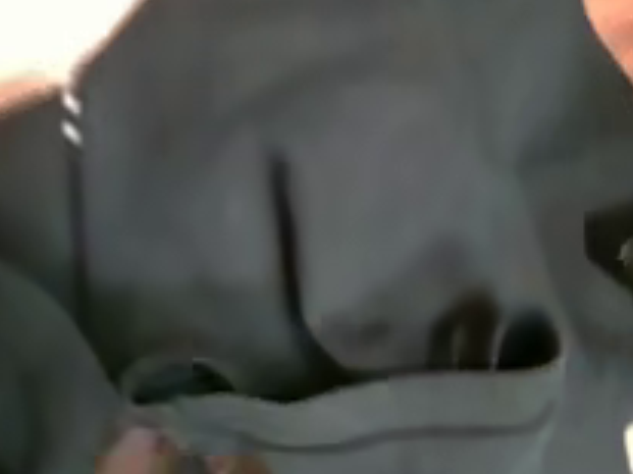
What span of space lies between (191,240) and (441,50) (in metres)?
0.100

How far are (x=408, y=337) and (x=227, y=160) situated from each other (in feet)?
0.268

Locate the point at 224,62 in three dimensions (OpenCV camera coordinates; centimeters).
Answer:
(-2.8, -5.3, 29.9)

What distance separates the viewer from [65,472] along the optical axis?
0.981 feet

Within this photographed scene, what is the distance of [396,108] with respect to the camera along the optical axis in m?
0.318

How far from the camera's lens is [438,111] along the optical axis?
0.324 m

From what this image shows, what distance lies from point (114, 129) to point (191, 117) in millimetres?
24

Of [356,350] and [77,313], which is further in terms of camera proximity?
[356,350]

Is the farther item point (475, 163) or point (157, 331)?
point (475, 163)

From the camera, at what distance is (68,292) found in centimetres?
29.9

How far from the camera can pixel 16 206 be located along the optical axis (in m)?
0.289

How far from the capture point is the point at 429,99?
32.2 cm

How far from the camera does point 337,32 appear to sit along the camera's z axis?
0.307 m

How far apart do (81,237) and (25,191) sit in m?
0.022

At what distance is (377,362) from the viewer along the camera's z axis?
326 mm

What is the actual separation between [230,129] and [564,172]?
0.380 feet

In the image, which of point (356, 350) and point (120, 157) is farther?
point (356, 350)

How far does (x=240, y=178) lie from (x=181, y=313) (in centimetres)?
4.5

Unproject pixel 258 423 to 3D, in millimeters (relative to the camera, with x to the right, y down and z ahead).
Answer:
(-18, 53, 293)

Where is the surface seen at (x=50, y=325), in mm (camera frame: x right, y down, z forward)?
(-79, 26, 291)

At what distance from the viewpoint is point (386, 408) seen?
0.979ft
